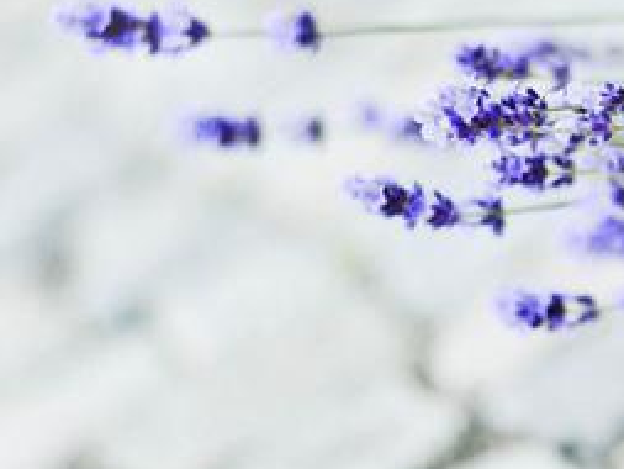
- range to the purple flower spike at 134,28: 620 millimeters
